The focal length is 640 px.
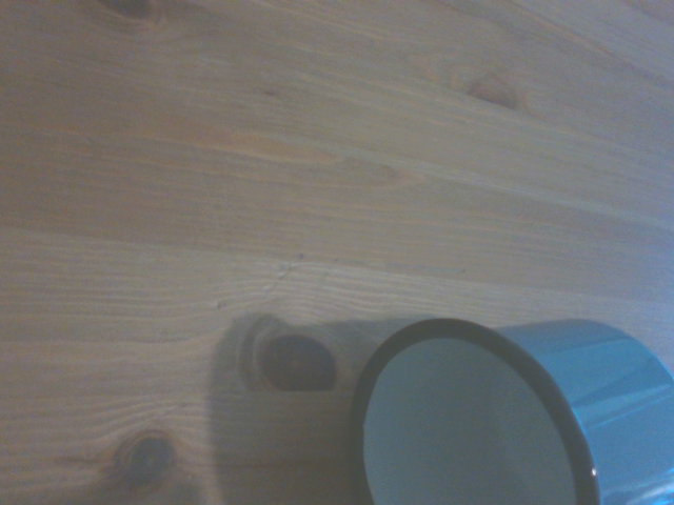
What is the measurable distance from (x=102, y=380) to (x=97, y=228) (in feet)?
0.15

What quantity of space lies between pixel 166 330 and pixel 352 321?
0.235ft

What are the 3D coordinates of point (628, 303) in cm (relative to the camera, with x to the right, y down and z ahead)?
(15.8, 2.3, 34.5)

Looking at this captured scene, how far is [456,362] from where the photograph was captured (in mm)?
197

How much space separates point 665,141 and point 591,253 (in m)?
0.13

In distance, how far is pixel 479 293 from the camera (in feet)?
0.93

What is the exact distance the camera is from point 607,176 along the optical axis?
14.24 inches

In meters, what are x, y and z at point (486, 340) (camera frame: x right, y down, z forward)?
(0.043, 0.023, 0.182)

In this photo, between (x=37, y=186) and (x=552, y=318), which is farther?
(x=552, y=318)

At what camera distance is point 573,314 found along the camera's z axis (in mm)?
316

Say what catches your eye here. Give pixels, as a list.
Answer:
- mug [504, 417]

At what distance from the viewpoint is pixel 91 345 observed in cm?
18.6

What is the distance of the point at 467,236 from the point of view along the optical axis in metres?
0.29

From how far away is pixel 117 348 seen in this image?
190mm

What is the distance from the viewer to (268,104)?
0.791 ft

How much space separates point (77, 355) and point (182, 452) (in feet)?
0.14
